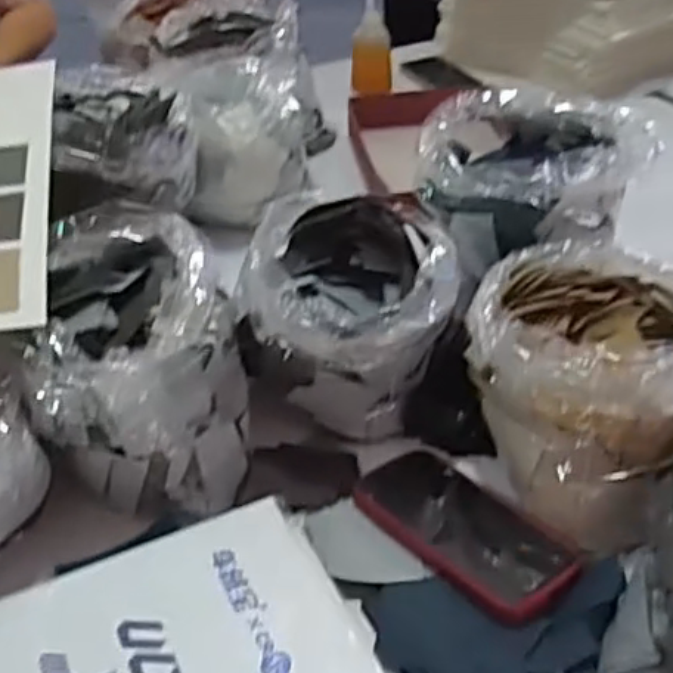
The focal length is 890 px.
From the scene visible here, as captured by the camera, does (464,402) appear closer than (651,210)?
Yes

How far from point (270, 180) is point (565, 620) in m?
0.587

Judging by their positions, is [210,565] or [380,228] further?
[380,228]

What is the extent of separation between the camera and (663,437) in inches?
24.41

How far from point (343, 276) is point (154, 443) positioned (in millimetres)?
215

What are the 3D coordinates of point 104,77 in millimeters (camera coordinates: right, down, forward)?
(-255, -284, 967)

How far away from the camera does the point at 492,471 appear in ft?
2.352

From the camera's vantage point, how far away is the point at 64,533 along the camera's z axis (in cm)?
67.1

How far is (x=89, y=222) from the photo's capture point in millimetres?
754

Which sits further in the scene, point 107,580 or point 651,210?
point 651,210

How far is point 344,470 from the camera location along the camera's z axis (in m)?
0.730

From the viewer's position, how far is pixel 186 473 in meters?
0.666

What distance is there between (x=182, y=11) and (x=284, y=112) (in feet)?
1.068

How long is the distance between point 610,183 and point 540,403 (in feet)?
0.848

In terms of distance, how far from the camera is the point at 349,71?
1.435 m

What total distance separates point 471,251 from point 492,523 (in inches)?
10.46

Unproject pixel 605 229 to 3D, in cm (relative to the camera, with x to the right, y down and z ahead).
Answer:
(25.2, -10.0, 82.5)

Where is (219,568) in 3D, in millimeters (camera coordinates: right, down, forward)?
(-78, 154, 597)

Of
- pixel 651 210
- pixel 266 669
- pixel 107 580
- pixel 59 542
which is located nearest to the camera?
pixel 266 669

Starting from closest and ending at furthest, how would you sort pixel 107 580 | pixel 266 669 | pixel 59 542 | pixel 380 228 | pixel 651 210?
pixel 266 669 < pixel 107 580 < pixel 59 542 < pixel 380 228 < pixel 651 210

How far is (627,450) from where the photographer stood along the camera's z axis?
2.077ft

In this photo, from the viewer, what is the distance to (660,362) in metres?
0.610

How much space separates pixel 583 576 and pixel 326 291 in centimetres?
29.2
